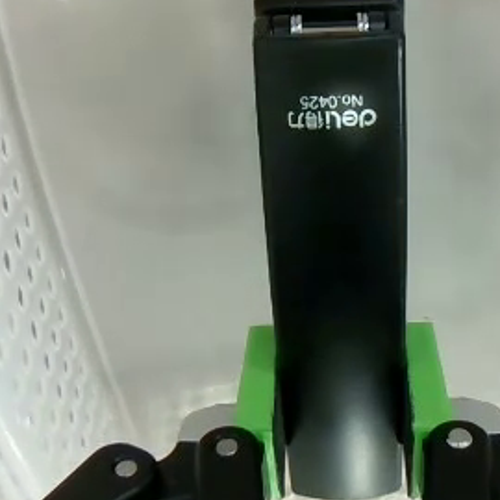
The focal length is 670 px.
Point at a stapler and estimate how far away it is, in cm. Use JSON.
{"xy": [336, 275], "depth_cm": 13.5}
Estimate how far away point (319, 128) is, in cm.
12.6
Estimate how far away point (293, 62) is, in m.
0.123
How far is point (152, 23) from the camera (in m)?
0.186
